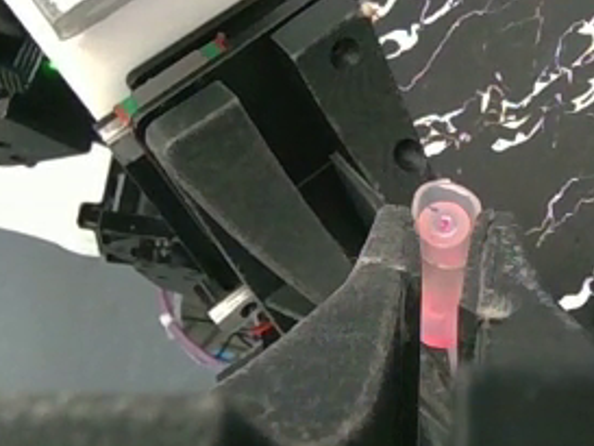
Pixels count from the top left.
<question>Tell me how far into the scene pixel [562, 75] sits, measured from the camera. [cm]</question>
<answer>51.4</answer>
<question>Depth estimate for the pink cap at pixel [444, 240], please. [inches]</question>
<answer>5.0</answer>
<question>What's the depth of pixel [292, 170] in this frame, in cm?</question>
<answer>25.0</answer>
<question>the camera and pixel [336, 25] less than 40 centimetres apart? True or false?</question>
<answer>true</answer>
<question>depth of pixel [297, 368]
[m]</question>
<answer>0.086</answer>
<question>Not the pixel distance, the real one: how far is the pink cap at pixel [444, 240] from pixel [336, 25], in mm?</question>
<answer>110</answer>
